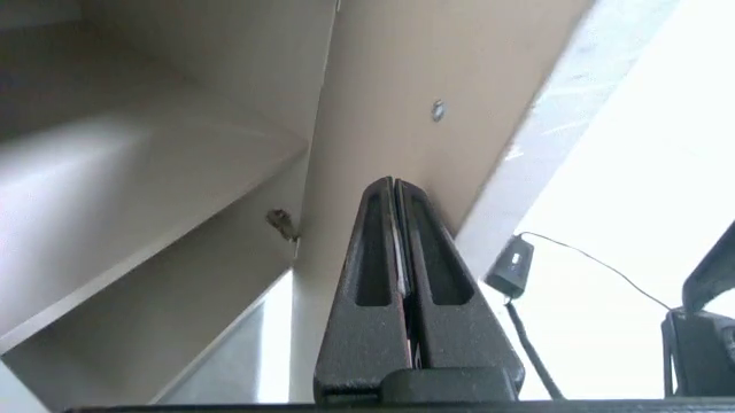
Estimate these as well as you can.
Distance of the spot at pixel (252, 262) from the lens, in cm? 72.1 centimetres.
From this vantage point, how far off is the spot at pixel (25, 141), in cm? 41.2 centimetres.
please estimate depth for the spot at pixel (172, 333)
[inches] 23.3 inches.
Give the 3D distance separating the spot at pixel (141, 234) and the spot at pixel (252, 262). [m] 0.359 metres.
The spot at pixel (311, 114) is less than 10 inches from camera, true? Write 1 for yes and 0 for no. 0
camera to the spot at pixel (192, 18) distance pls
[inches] 20.8 inches.
